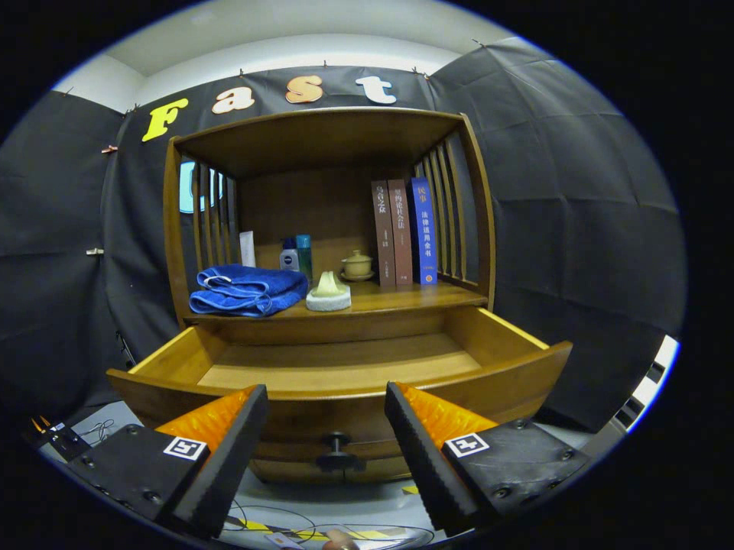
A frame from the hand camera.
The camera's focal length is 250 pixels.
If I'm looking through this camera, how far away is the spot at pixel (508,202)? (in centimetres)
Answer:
83.7 cm.
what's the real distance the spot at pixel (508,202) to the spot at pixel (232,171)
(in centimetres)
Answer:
95.8 cm.
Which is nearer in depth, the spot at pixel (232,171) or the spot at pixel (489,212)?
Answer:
The spot at pixel (489,212).
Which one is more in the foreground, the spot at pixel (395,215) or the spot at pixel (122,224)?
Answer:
The spot at pixel (395,215).
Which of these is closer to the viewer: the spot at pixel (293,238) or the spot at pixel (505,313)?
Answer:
The spot at pixel (293,238).
